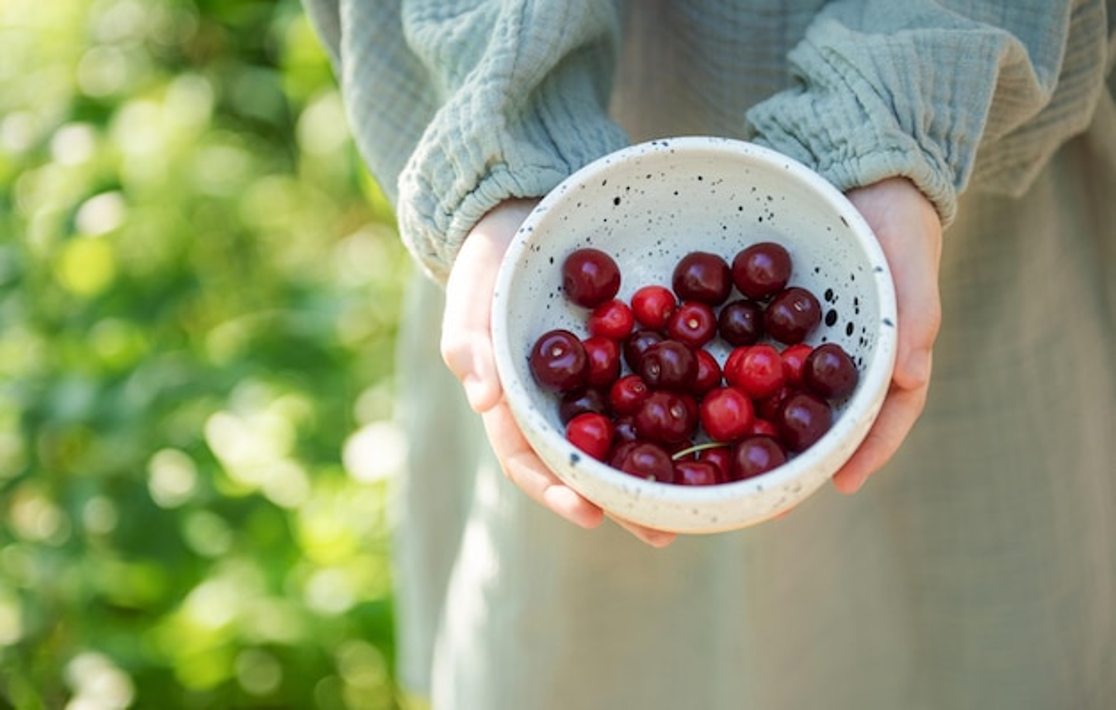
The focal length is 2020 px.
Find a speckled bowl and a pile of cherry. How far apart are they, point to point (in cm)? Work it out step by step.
Speckled bowl: pixel (646, 252), depth ≈ 75.1 cm
Pile of cherry: pixel (680, 377), depth ≈ 72.8 cm
Difference across the image ≈ 4.7 cm
Depth difference = 75.1 - 72.8 = 2.3 cm
Distance = √(difference across the image² + depth difference²) = √(4.7² + 2.3²) = 5.2 cm
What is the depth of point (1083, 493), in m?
0.87
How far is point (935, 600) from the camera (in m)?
0.91
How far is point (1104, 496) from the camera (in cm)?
88.2
